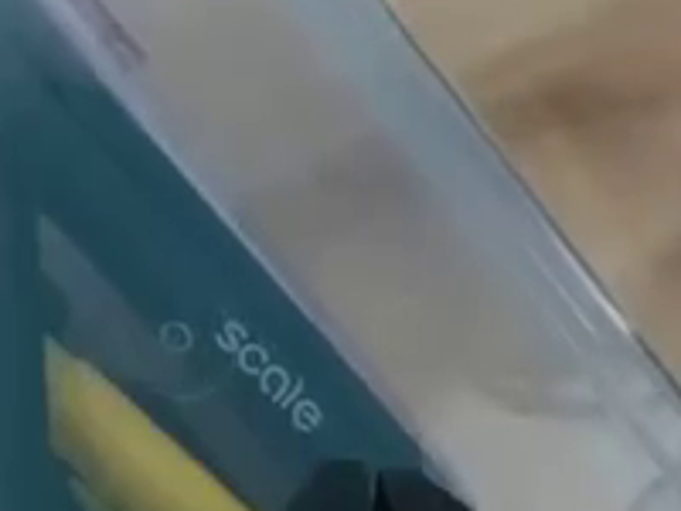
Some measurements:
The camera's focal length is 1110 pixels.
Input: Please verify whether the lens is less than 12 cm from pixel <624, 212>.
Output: no
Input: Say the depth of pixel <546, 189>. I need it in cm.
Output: 24.2
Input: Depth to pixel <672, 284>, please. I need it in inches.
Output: 9.9
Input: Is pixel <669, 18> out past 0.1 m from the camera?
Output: yes
